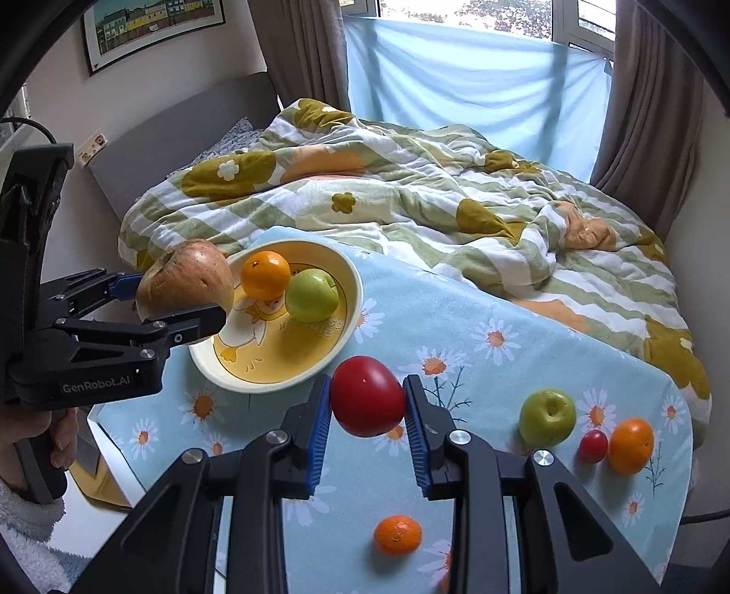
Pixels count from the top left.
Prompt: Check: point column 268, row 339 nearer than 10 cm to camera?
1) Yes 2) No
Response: 2

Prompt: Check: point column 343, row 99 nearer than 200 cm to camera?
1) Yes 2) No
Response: 1

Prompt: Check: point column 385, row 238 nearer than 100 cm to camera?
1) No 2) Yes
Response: 2

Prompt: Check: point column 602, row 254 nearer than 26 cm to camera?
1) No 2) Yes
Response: 1

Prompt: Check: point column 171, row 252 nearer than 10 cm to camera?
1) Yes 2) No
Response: 2

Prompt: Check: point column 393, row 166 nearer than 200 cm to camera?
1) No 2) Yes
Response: 2

